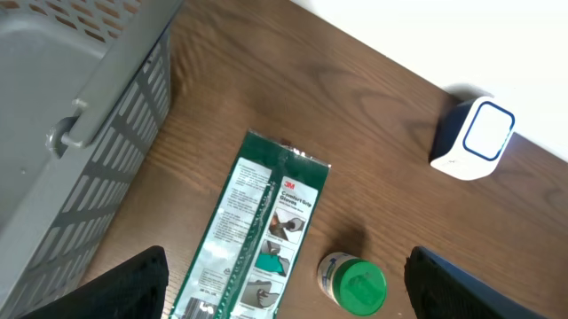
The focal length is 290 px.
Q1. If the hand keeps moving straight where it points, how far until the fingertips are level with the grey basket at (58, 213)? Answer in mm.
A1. about 56 mm

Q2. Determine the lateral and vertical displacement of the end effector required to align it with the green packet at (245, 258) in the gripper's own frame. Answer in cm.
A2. left 5.5 cm / down 22.2 cm

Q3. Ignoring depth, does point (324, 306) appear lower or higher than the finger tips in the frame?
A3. lower

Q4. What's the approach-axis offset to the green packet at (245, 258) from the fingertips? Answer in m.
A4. about 0.224 m

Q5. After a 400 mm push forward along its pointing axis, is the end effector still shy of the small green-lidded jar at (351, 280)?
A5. no

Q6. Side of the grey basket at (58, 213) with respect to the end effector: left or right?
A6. left

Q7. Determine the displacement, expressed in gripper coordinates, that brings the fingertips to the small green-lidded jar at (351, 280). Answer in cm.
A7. right 8.2 cm / down 22.0 cm / forward 18.5 cm

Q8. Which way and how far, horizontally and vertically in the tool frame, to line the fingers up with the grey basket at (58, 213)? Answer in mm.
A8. left 124 mm / down 23 mm

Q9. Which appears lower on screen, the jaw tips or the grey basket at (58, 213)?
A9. the jaw tips

